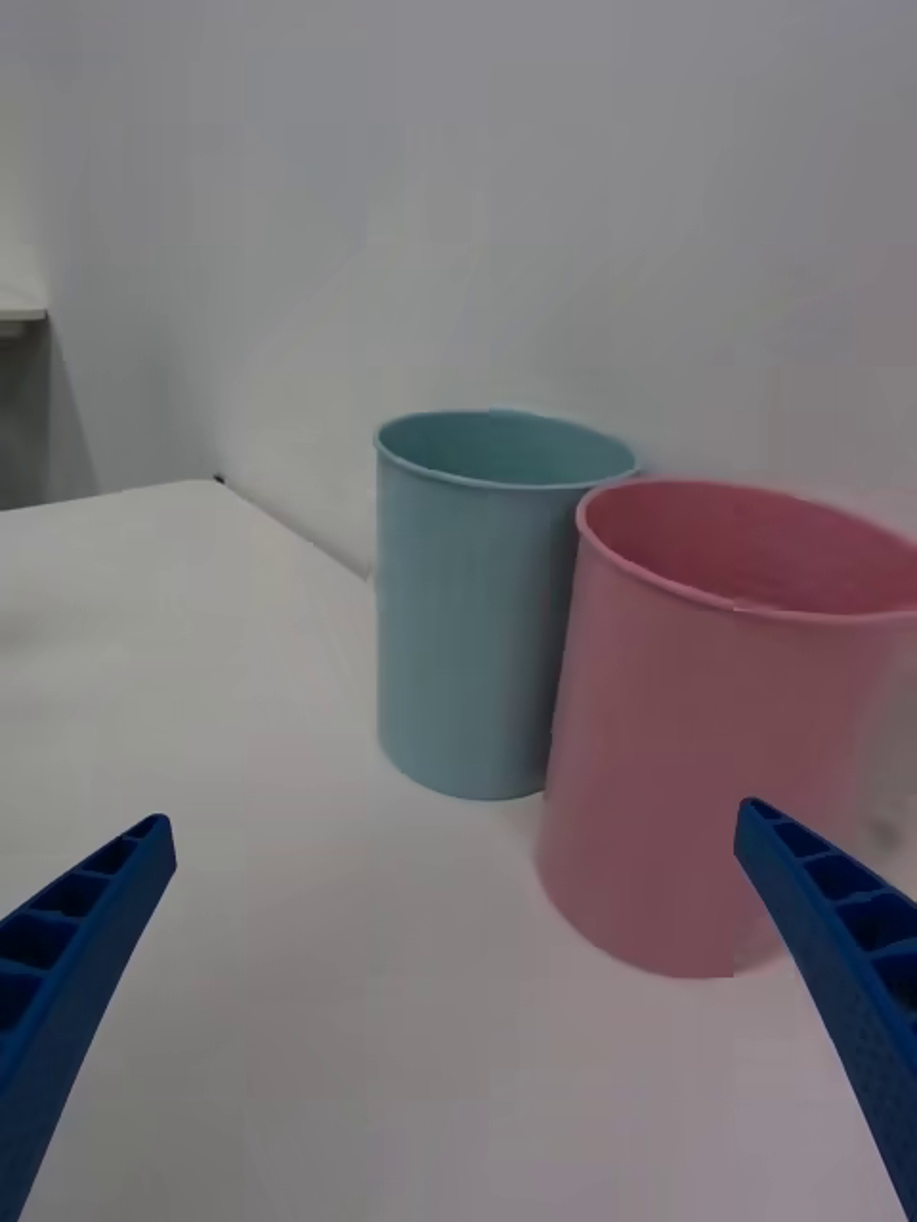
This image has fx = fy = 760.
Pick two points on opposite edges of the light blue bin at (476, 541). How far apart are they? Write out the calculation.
Actual size: about 26.6 cm
Edges: (410, 776), (518, 412)
Size in pixels = sqrt((518 - 410)^2 + (776 - 412)^2) = 380 px
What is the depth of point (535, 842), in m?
0.468
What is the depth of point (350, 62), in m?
0.613
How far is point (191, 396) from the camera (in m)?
1.040
